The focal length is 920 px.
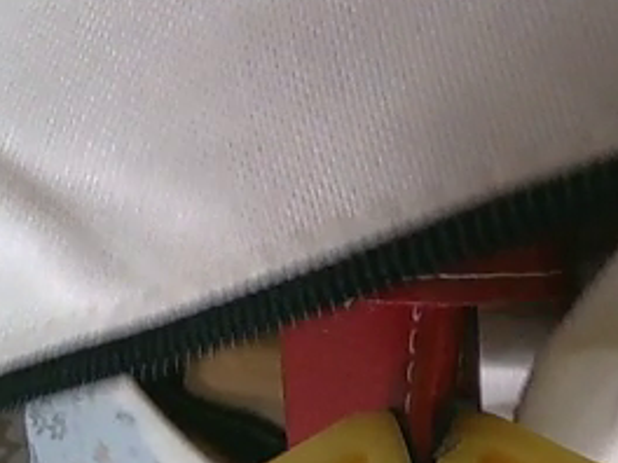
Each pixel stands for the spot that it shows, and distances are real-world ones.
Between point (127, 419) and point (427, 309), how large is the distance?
41.2 centimetres

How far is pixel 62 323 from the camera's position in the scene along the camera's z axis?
11.8 cm

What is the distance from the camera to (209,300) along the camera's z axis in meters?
0.11

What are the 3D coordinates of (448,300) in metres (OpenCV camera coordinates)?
(0.015, 0.007, 0.096)

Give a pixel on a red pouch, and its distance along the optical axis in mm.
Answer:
[356,368], 104 mm

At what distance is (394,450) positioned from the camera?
0.275 ft

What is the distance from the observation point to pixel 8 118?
0.12m

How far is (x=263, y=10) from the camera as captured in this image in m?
0.10

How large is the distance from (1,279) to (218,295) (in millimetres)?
31

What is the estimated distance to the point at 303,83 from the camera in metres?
0.10

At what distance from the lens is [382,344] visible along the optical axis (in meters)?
0.10

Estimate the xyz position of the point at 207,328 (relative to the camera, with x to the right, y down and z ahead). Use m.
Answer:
(-0.011, 0.011, 0.108)

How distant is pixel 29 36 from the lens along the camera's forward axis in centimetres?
11.2
